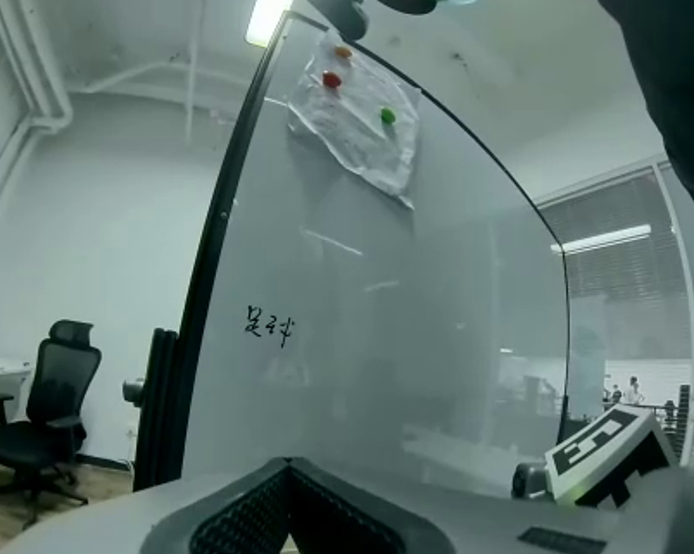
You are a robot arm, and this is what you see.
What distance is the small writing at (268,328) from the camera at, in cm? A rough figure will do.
23 cm

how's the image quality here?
a bit soft and hazy, with wide-angle distortion

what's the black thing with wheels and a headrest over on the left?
it's a black office chair.

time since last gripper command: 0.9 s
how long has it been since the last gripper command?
0.9 s

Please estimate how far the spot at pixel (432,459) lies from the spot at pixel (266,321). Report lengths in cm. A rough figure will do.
32 cm

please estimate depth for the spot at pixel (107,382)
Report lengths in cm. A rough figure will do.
131 cm

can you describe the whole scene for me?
it's an office-like room seen through a wide-angle camera, with a big board in a dark frame taking up most of the view. a crumpled pale sheet is held near its top by small colored pieces, and there's a bit of black handwriting lower down. a desk chair sits off to the left, and there's a window with blinds on the right.

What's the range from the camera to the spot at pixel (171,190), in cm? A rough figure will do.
192 cm

